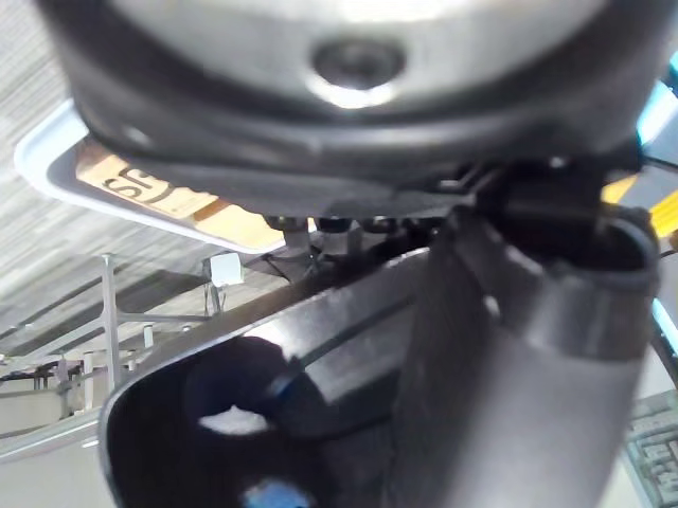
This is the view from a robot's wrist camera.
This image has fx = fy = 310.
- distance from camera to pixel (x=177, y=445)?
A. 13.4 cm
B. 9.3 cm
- A.
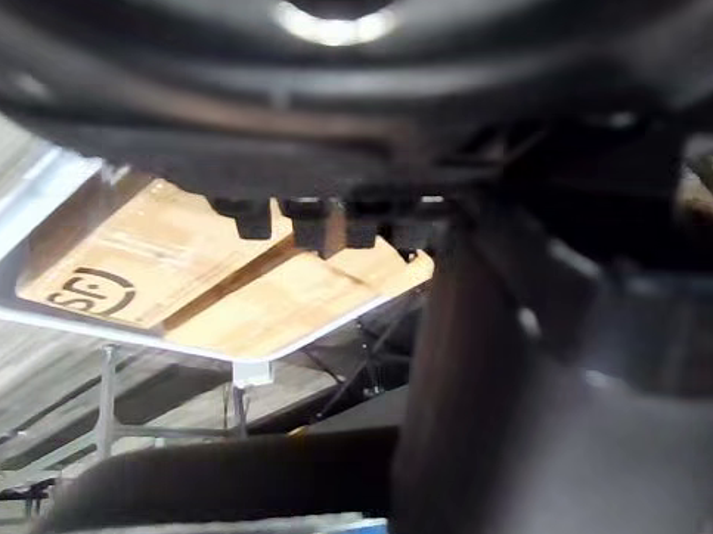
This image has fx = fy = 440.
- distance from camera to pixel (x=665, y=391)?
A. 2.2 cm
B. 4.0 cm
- B.
